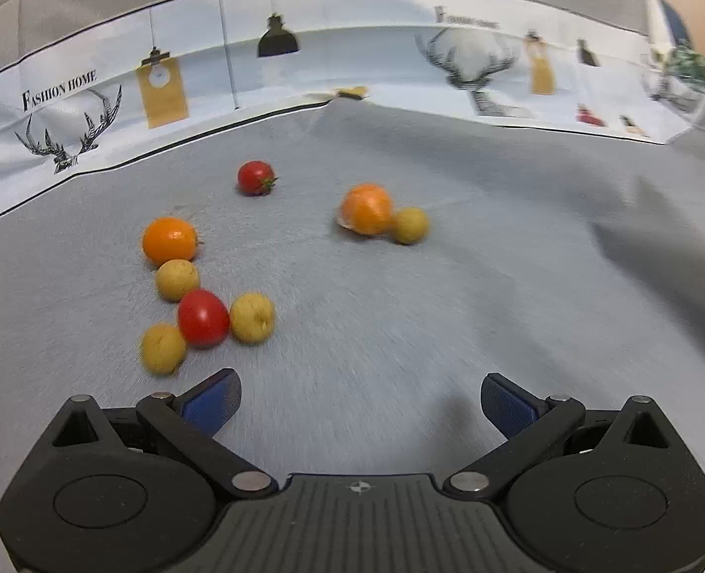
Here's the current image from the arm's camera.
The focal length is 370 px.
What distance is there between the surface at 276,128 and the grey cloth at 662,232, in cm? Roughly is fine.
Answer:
38 centimetres
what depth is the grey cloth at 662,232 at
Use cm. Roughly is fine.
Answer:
21 centimetres
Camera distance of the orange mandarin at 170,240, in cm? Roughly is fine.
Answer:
22 centimetres
